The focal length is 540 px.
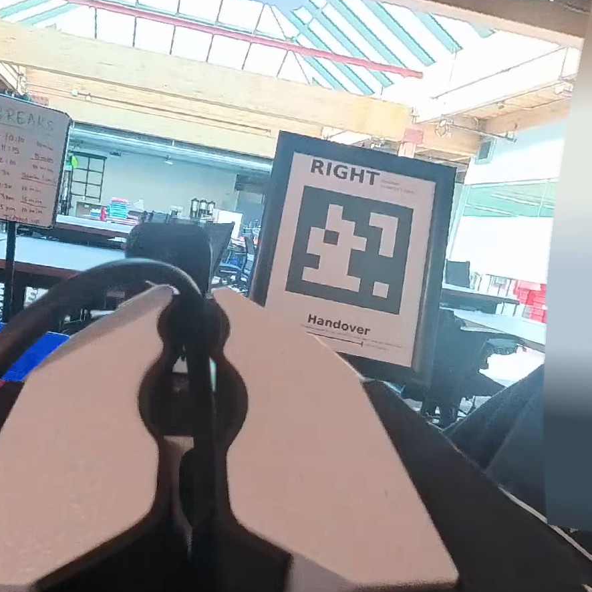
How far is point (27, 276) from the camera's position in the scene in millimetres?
1707

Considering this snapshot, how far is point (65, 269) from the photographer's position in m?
1.711

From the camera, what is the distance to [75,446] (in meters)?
0.075

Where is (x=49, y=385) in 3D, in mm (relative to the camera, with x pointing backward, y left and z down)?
(-86, 43, 16)

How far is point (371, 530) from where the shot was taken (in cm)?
7.0

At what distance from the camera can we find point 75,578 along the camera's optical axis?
0.192 ft

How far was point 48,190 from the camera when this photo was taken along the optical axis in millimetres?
1463

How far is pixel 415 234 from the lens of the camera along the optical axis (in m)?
0.767

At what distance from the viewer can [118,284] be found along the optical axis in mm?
118

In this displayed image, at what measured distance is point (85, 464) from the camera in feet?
0.238
